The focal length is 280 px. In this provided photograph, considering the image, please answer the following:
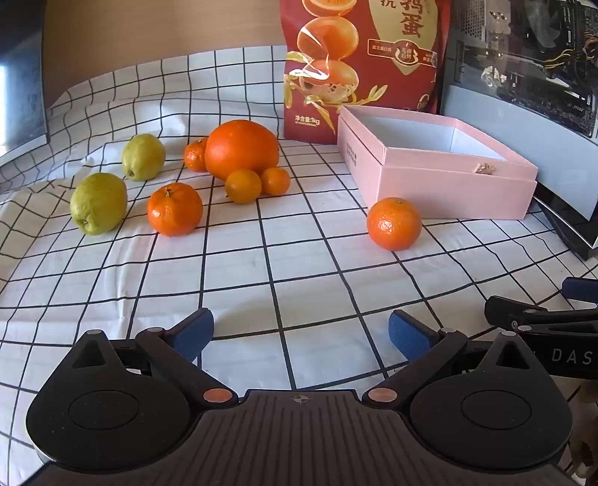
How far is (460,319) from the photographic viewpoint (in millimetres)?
154

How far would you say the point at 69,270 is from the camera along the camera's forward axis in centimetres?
18.7

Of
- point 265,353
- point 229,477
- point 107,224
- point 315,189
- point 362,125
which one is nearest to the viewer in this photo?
point 229,477

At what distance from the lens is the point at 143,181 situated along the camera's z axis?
1.051 ft

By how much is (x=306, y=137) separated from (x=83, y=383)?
0.421m

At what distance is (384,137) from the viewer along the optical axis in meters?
0.374

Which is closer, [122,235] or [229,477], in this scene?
[229,477]

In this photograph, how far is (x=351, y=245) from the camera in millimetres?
214

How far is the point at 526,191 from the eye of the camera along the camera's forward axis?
0.225 metres

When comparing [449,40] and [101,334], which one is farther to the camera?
[449,40]

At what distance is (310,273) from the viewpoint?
0.189 metres

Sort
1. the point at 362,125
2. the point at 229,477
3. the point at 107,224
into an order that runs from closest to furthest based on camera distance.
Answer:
the point at 229,477 < the point at 107,224 < the point at 362,125

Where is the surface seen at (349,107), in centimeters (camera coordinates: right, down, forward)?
(7.0, -19.5, 35.2)

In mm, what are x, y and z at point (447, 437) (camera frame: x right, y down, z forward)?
(30, 39, 42)

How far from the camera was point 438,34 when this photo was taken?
0.973 feet

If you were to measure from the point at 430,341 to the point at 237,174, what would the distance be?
216 mm

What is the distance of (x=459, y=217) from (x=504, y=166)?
7.3 centimetres

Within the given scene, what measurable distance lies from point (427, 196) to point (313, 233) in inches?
4.24

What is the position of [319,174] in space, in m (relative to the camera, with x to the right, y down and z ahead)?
(0.024, -0.085, 0.318)

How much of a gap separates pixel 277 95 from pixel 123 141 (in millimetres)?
262

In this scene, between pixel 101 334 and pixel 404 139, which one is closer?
pixel 101 334

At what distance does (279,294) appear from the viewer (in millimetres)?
175

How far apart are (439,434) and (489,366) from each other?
0.106ft
